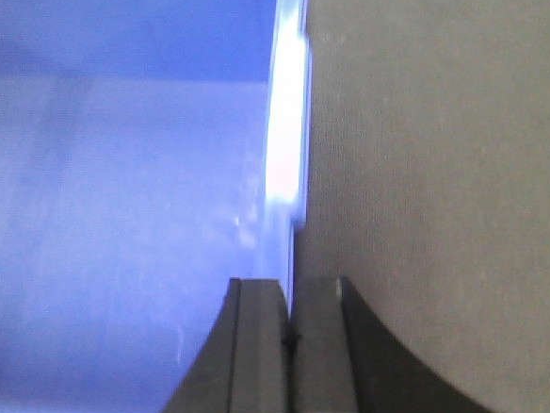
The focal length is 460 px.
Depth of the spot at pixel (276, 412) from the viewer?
roughly 7.8 cm
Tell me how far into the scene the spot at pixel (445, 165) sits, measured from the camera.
roughly 42.8 cm
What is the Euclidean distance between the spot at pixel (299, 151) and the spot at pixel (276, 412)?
roughly 14.6 cm
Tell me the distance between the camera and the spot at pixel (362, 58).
roughly 50.2 cm
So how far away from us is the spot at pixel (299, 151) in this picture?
roughly 21.1 cm
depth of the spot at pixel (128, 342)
roughly 35.3 cm
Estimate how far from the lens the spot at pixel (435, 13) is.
roughly 52.3 cm
